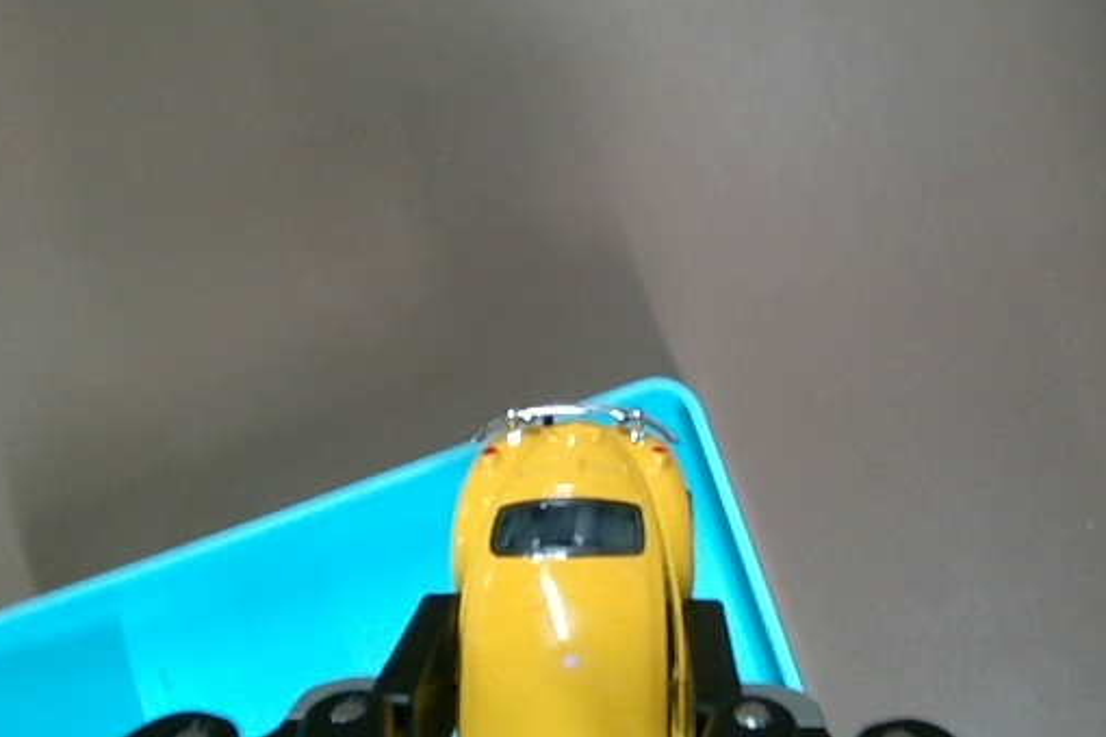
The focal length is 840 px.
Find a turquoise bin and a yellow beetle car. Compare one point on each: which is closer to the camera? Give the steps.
Turquoise bin: pixel (296, 599), depth ≈ 38.9 cm
Yellow beetle car: pixel (575, 521), depth ≈ 13.6 cm
Comparison: 13.6 < 38.9
Closer to the camera: yellow beetle car
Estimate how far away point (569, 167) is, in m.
0.378
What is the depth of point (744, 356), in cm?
36.3
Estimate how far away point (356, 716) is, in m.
0.115
